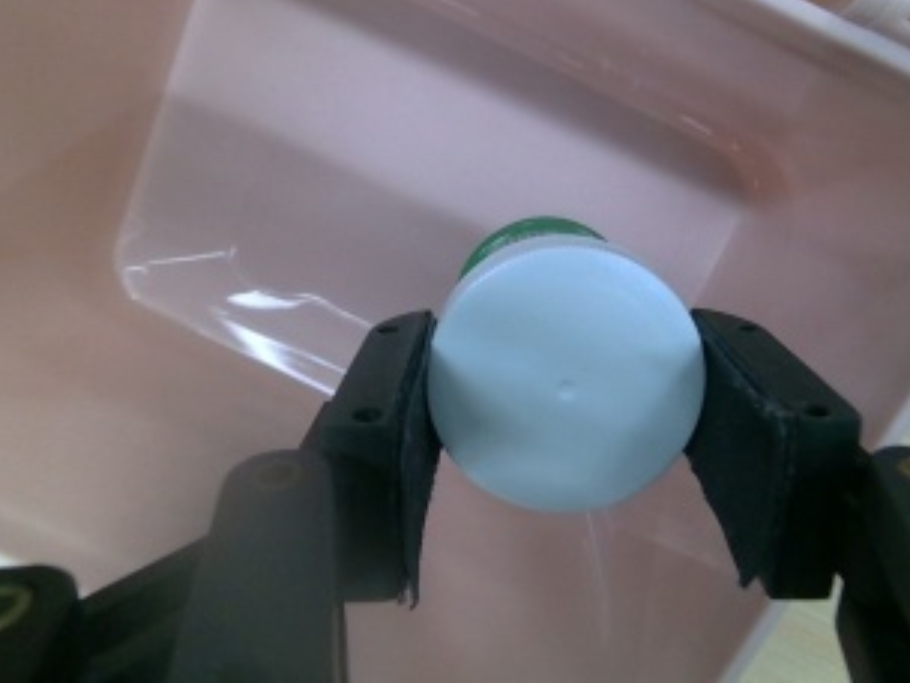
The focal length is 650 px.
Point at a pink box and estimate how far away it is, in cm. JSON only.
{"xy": [214, 286], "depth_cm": 24.5}
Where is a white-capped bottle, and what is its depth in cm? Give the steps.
Location: (567, 399)
Edges: (429, 371), (704, 371)
Size in the image = 704 - 429 = 275 px
Physical size ≈ 3.8 cm
Depth = focal length · physical size / size in the image = 650 · 3.8 / 275 = 9.0 cm
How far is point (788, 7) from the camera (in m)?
0.099
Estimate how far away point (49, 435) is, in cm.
18.7
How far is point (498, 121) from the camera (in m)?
0.222
